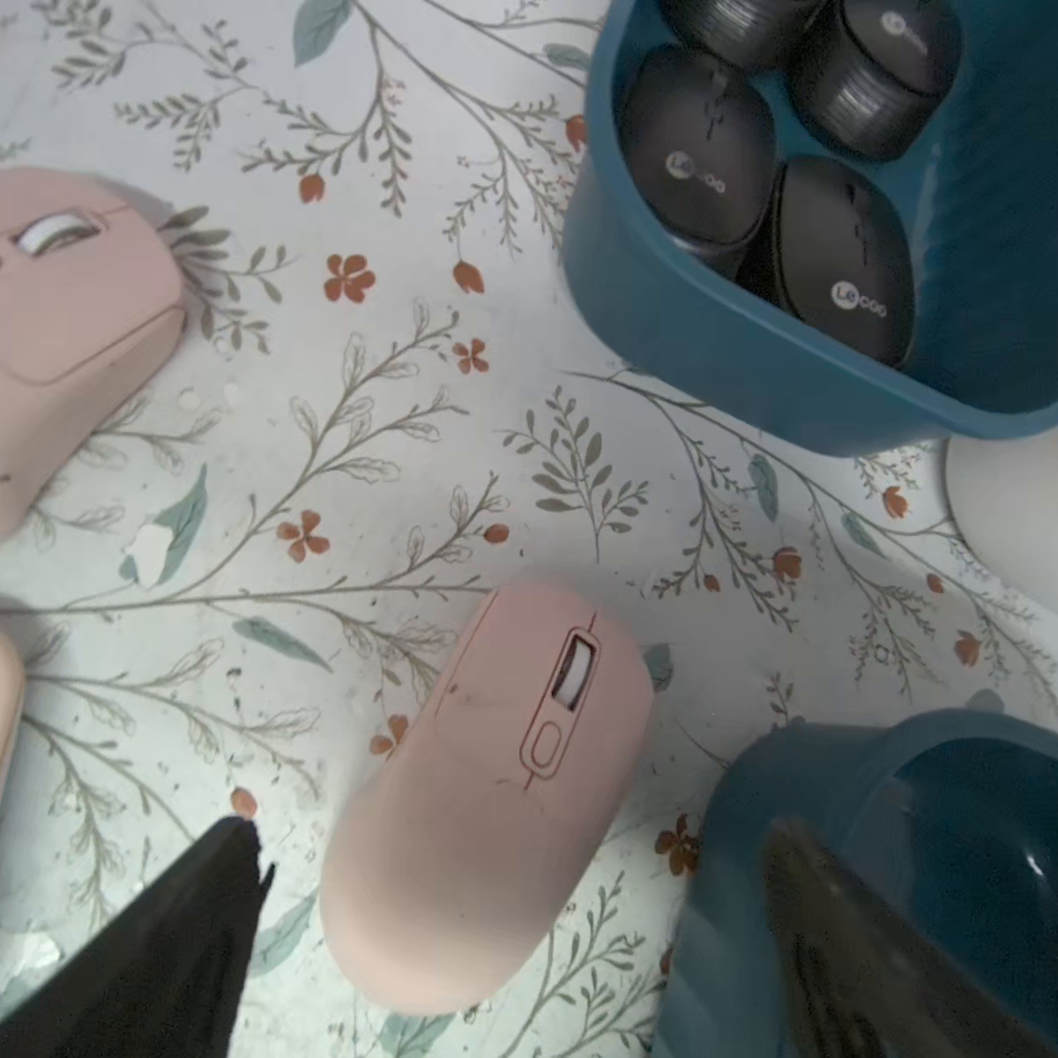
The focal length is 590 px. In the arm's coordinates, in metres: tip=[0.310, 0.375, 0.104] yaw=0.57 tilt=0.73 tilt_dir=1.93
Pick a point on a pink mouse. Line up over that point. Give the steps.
Pink mouse: pixel (469, 835)
Going straight down, the gripper lands at: (479, 801)
Error right in the image ≈ -0.002 m
Error up in the image ≈ -0.007 m
Image right, in the arm's axes = (cos(yaw), sin(yaw)) = (cos(0.57), sin(0.57)) = (0.842, 0.540)
Image up, in the arm's axes = (-sin(yaw), cos(yaw)) = (-0.540, 0.842)
Move = error right × image right + error up × image up = -0.002 × (0.842, 0.540) + (-0.007) × (-0.540, 0.842) = (0.002, -0.007) m
Target = tip + move = (0.310, 0.375) + (0.002, -0.007) = (0.312, 0.368) m
Distance to move = √(0.002² + (-0.007)²) = 0.007 m
Lined up to begin with (within 0.02 m)? 0.007 < 0.02, so yes
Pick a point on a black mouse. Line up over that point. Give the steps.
Black mouse: pixel (828, 262)
Going straight down, the gripper lands at: (479, 801)
Error right in the image ≈ 0.119 m
Error up in the image ≈ 0.159 m
Image right, in the arm's axes = (cos(yaw), sin(yaw)) = (cos(0.57), sin(0.57)) = (0.842, 0.540)
Image up, in the arm's axes = (-sin(yaw), cos(yaw)) = (-0.540, 0.842)
Move = error right × image right + error up × image up = 0.119 × (0.842, 0.540) + 0.159 × (-0.540, 0.842) = (0.014, 0.198) m
Target = tip + move = (0.310, 0.375) + (0.014, 0.198) = (0.324, 0.573) m
Distance to move = √(0.014² + 0.198²) = 0.198 m
Lined up to begin with (within 0.02 m)? 0.198 ≥ 0.02, so no
